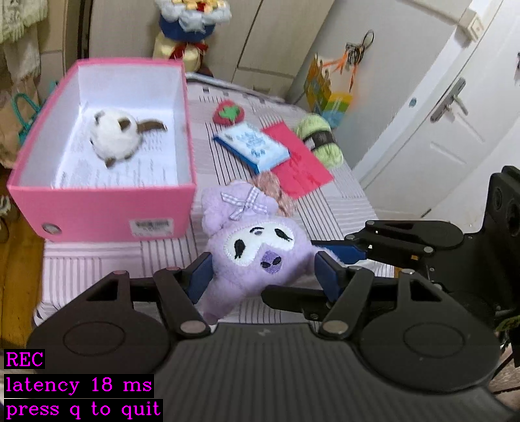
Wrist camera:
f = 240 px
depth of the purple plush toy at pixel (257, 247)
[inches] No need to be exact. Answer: Close to 6 in.
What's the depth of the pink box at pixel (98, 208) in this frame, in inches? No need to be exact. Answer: The camera is 8 in from the pink box at pixel (98, 208).
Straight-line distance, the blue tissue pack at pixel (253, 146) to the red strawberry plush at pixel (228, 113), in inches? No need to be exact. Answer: The distance is about 4 in.
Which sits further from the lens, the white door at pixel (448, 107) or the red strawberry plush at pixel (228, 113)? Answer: The white door sits farther back.
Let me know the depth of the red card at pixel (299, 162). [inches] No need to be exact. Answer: Looks like 17 in.
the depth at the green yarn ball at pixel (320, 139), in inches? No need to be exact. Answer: Its depth is about 18 in.
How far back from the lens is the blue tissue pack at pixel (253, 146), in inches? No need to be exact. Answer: Approximately 16 in.
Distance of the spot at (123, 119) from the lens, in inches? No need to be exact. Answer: Somewhere near 11 in.
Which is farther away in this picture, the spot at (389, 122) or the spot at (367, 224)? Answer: I'd go with the spot at (389, 122).
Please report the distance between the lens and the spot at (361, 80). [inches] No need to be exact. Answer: 33 in or so.
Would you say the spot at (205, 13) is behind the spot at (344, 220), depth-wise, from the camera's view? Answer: Yes.
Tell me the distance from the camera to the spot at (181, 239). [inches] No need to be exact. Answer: I'd say 12 in.
